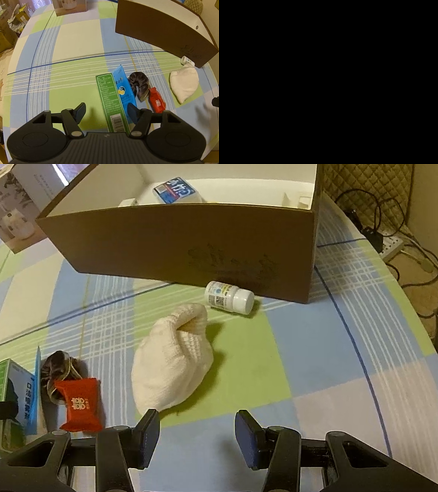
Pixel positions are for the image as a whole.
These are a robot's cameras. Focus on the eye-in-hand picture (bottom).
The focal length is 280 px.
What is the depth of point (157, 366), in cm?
23.1
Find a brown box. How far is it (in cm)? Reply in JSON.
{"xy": [197, 248], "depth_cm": 26.0}
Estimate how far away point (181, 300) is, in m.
0.32
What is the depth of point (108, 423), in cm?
27.0
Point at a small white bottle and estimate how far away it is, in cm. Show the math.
Pixel: (229, 297)
Opposite edges: (204, 292), (253, 304)
Size in the image = sqrt((253 - 204)^2 + (304 - 292)^2) = 50 px
Real size ≈ 5.1 cm
Depth = focal length * real size / size in the image = 280 * 5.1 / 50 = 28.6 cm
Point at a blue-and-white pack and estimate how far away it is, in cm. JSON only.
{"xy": [175, 191], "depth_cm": 38.0}
